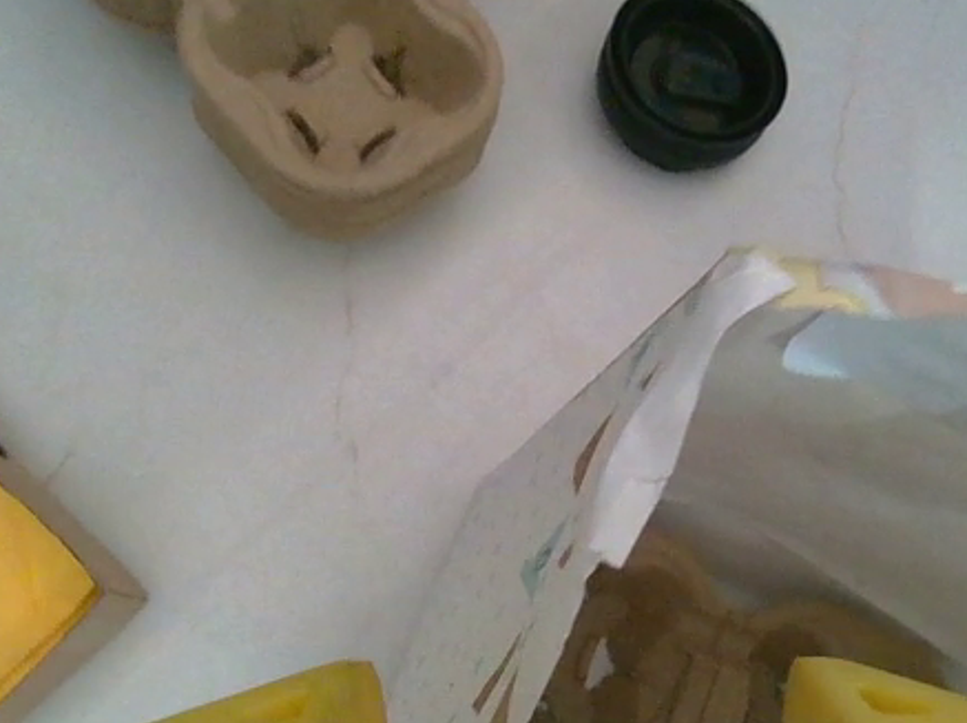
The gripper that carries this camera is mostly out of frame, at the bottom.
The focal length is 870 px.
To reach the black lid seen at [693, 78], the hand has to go right.
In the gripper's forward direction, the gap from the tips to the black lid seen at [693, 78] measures 38.0 centimetres.
